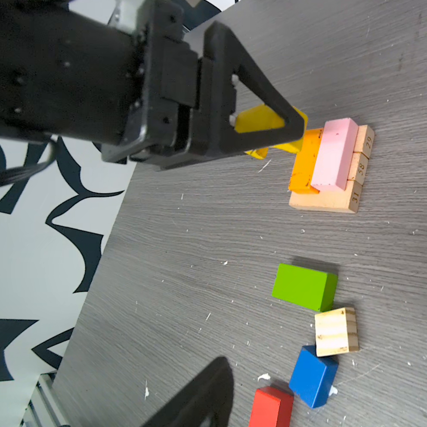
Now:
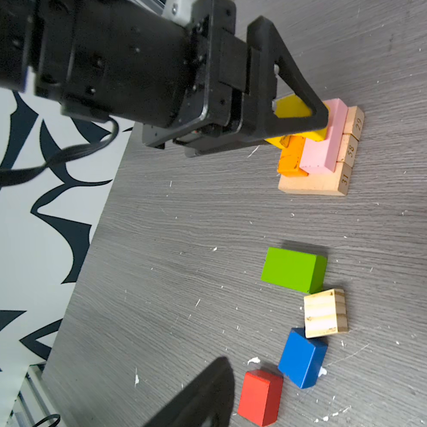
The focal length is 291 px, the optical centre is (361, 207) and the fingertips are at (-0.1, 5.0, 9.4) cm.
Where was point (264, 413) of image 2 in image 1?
out of view
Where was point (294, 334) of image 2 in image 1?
[305, 352]
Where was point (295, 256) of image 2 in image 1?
[305, 273]
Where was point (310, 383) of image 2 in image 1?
[320, 402]
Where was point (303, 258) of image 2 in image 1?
[313, 275]
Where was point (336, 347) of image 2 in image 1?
[347, 366]
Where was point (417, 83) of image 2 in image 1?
out of view
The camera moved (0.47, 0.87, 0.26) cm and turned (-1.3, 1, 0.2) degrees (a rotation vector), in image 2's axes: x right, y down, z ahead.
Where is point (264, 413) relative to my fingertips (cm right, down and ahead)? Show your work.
Match in image 1: out of view, so can't triangulate
Estimated depth ~ 22.1 cm
Right of the camera ~ -7.3 cm
Down from the camera ~ 14.7 cm
From the fingertips = (right, down, depth) - fingertips = (-7.3, 14.7, 22.1) - (-0.1, 5.0, 9.4) = (-7.2, 9.7, 12.7) cm
If I closed now, would that point be between the fingertips? no
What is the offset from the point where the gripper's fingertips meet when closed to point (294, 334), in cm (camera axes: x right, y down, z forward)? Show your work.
Match in image 1: (305, 352)
Lens distortion: small, but non-square pixels can throw off triangulation
Estimated depth ~ 22.5 cm
Right of the camera ~ -5.2 cm
Down from the camera ~ 9.2 cm
From the fingertips = (right, down, depth) - fingertips = (-5.2, 9.2, 22.5) - (-0.1, 5.0, 9.4) = (-5.1, 4.2, 13.1) cm
If I closed now, would that point be between the fingertips? no
